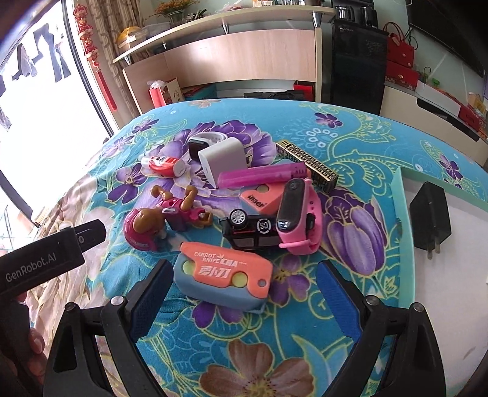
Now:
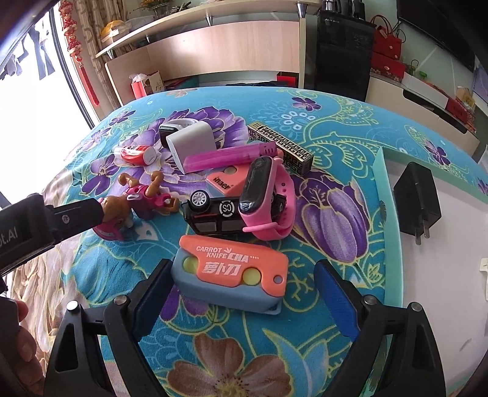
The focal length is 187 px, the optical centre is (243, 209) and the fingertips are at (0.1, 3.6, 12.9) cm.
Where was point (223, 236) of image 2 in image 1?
[258, 250]
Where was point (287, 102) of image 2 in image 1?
[310, 118]
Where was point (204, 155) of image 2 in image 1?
[238, 173]
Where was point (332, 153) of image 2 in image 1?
[354, 171]
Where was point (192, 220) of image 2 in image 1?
[231, 236]
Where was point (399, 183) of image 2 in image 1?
[415, 201]
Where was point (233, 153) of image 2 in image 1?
[265, 172]
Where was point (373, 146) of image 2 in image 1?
[391, 163]
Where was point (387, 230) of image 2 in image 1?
[402, 246]
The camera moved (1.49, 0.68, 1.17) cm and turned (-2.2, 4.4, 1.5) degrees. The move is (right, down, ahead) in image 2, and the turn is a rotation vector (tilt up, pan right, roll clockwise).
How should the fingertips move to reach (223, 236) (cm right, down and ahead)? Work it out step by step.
In image 1: (258, 250)
Lens distortion: small
Corrected for the turn = (258, 250) rotated by (2.2, -4.4, -1.5) degrees = (245, 242)
Shift in x = 245 - 223 = 22 px
Pixels from centre = 245 - 243 = 2 px
Depth = (focal length * move right - pixels from centre * move ahead) / shift = (187 * 1.49 - 2 * 1.17) / 22 = (278.63 - 2.34) / 22 = 276.29 / 22 = 12.6 cm
Right of the camera = (x - centre x) * depth / focal length = (223 - 243) * 12.6 / 187 = -1.3 cm
Down from the camera = (y - centre y) * depth / focal length = (236 - 209) * 12.6 / 187 = 1.8 cm
Offset = (right, down, depth) - fingertips = (-1.3, 1.8, 12.6) - (0.1, 3.6, 12.9) = (-1.4, -1.8, -0.3) cm
If I closed now, would that point be between the fingertips? no
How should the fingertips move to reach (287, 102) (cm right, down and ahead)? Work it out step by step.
In image 1: (310, 118)
Lens distortion: too large to triangulate
Depth: about 24.2 cm
Right of the camera: about 6.6 cm
Down from the camera: about -16.0 cm
Offset = (right, down, depth) - fingertips = (6.6, -16.0, 24.2) - (0.1, 3.6, 12.9) = (6.5, -19.6, 11.3) cm
If I closed now, would that point be between the fingertips? no
